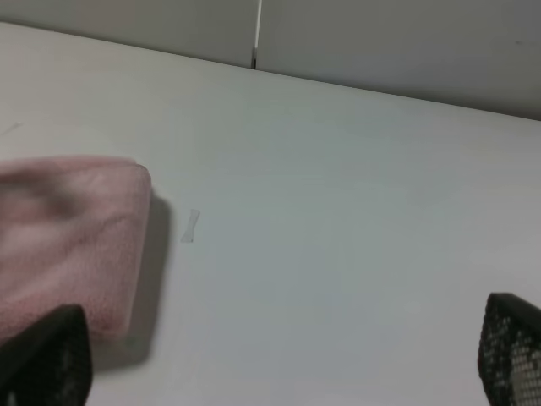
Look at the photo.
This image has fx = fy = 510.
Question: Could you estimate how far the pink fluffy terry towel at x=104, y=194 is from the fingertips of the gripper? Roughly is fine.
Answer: 0.31 m

